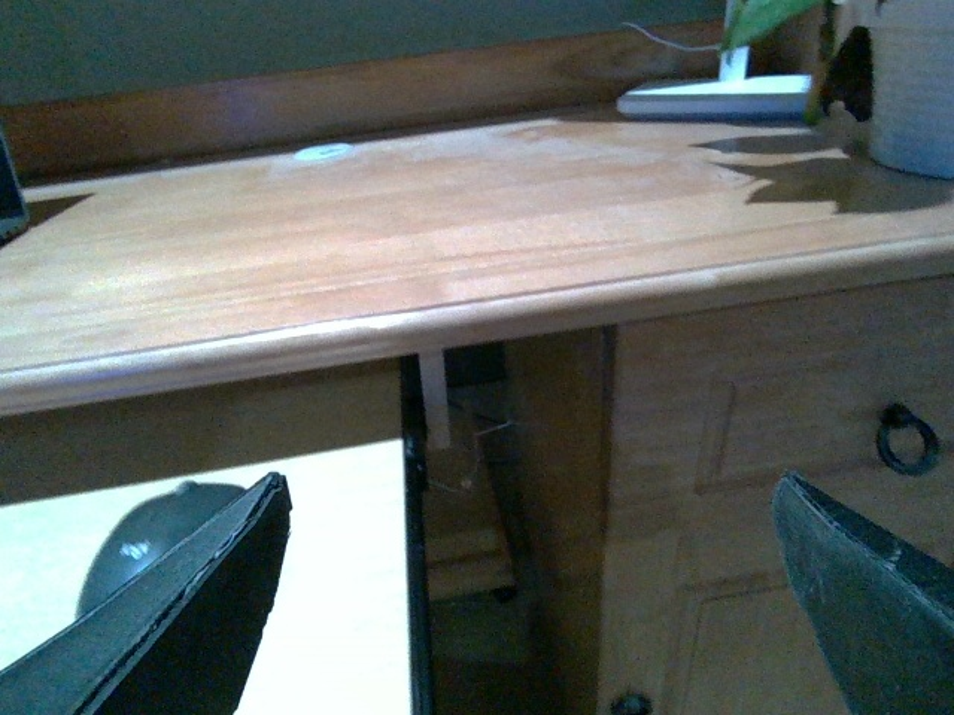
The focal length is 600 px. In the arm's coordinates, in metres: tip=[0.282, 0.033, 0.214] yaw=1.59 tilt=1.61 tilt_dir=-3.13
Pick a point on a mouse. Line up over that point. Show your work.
Mouse: pixel (146, 544)
Where the gripper would land: (547, 707)
Gap right in the picture ≈ -0.153 m
Gap up in the picture ≈ 0.097 m
Picture right, in the arm's axes = (cos(yaw), sin(yaw)) = (cos(1.59), sin(1.59)) = (-0.019, 1.000)
Picture up, in the arm's axes = (-sin(yaw), cos(yaw)) = (-1.000, -0.019)
Move = gap right × picture right + gap up × picture up = -0.153 × (-0.019, 1.000) + 0.097 × (-1.000, -0.019) = (-0.094, -0.155) m
New position = tip + move = (0.282, 0.033) + (-0.094, -0.155) = (0.188, -0.122) m
Length of the move = √((-0.094)² + (-0.155)²) = 0.181 m
Lined up before the move (within 0.02 m)? 0.181 ≥ 0.02, so no
